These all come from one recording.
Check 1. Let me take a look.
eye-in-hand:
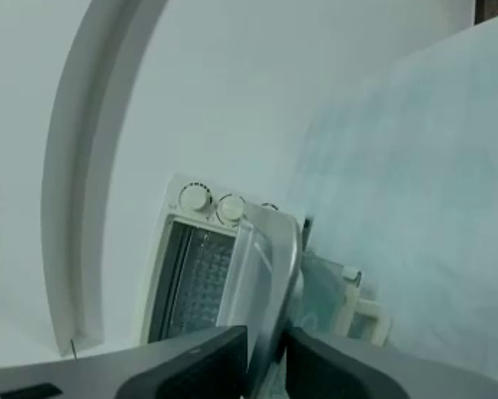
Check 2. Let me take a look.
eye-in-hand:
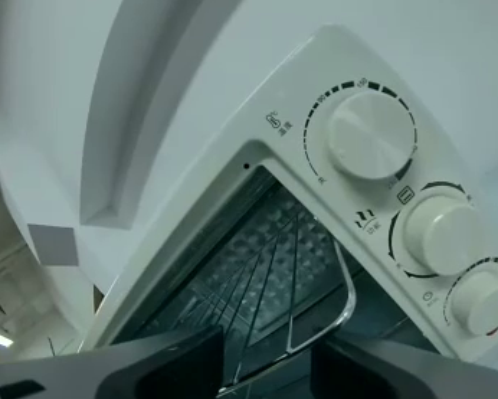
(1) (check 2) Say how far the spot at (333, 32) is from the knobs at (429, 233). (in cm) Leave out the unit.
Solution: 10.1
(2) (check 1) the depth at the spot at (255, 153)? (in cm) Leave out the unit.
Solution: 67.3
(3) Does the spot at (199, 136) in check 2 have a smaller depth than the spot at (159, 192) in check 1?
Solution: Yep.
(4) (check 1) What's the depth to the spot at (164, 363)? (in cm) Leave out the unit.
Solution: 6.0
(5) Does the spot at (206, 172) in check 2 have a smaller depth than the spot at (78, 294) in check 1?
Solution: Yep.
